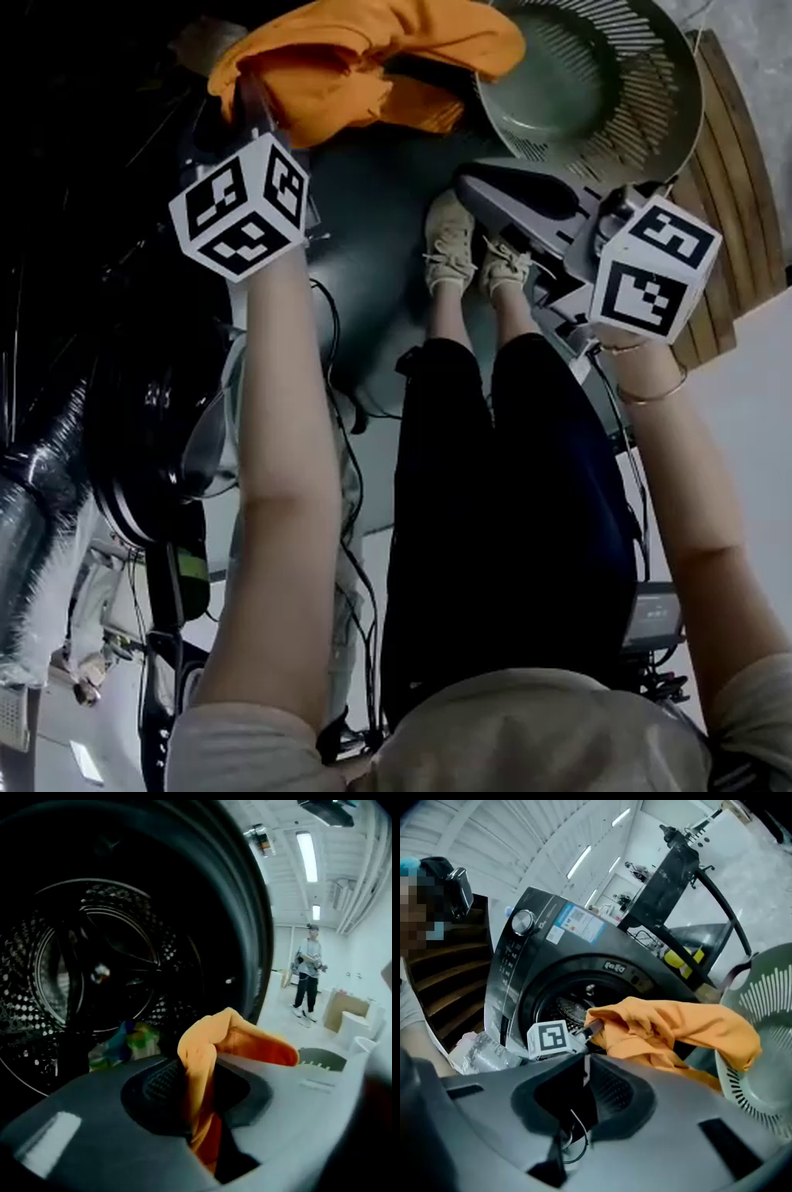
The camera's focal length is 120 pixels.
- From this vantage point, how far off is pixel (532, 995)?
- 30.4 cm
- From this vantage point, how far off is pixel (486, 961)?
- 123.1 cm
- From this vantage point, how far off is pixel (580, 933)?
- 25.0 cm
